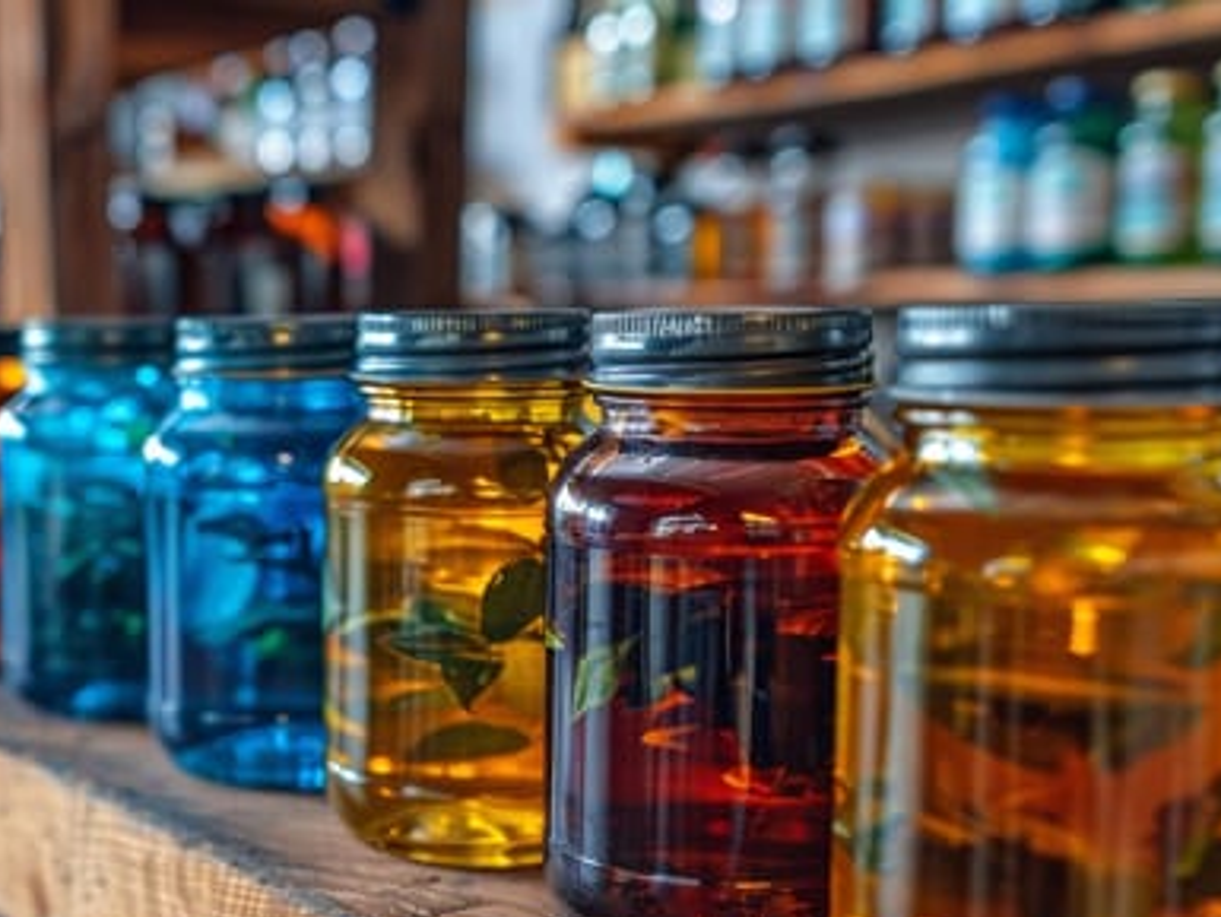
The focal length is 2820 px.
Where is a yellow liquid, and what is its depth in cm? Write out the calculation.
Pixel: (442, 642)
Opposite edges: (439, 861), (448, 429)
Apparent span = sqrt((448 - 439)^2 + (861 - 429)^2) = 432 px
Real span ≈ 11.0 cm
Depth = focal length * real span / apparent span = 2820 * 11.0 / 432 = 71.8 cm
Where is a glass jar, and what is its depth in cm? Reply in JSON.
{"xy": [705, 633], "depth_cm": 63.4}
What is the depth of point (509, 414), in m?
0.725
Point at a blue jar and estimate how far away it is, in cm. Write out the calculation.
Pixel: (245, 547)
Opposite edges: (233, 782), (258, 318)
Apparent span = sqrt((258 - 233)^2 + (782 - 318)^2) = 465 px
Real span ≈ 13.3 cm
Depth = focal length * real span / apparent span = 2820 * 13.3 / 465 = 80.7 cm
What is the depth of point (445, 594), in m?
0.717
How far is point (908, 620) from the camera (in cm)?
58.2
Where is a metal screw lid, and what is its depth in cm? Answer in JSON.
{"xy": [1070, 353], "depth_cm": 56.1}
